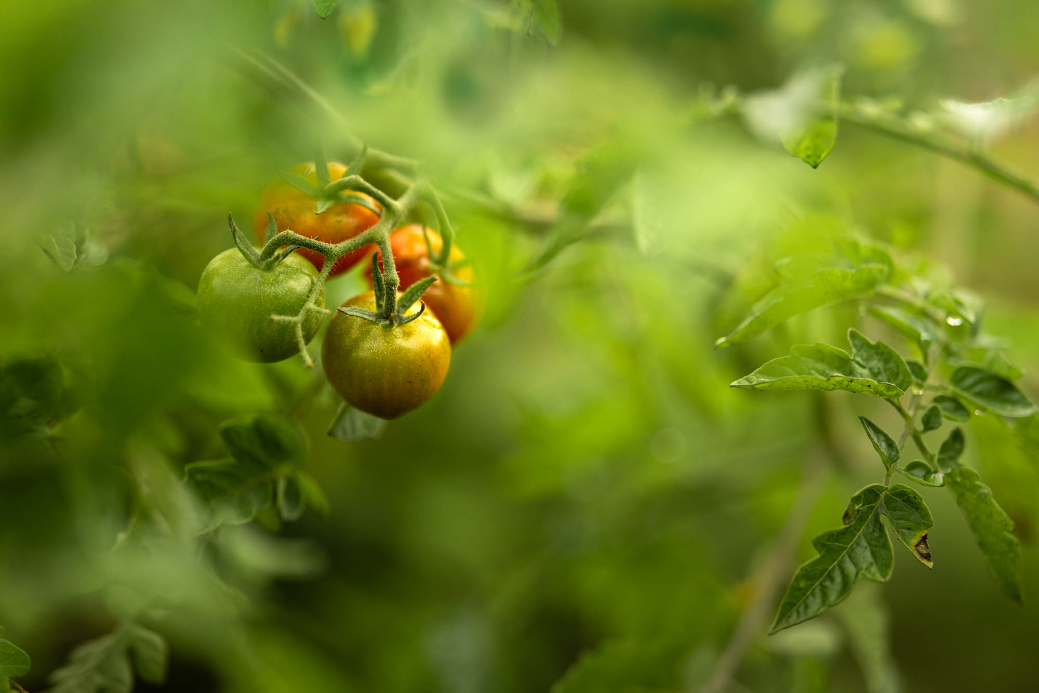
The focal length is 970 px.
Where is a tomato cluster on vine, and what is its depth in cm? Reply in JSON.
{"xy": [365, 323], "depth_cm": 24.2}
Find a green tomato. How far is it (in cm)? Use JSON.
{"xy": [255, 304], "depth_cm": 22.9}
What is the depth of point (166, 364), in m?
0.208
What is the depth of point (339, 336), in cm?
24.4
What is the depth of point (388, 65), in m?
0.316
